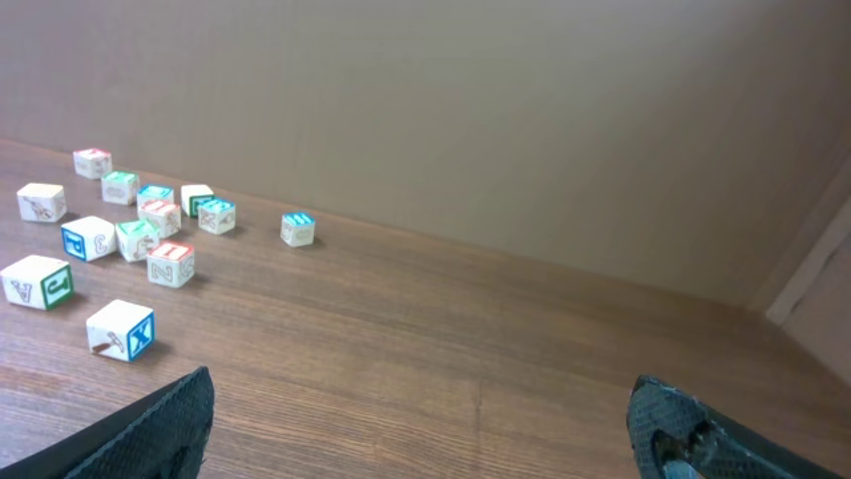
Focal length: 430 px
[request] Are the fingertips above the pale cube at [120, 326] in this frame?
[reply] no
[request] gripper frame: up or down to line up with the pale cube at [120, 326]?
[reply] down
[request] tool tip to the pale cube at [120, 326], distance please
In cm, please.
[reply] 30.1 centimetres
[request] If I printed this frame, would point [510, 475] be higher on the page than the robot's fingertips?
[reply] no
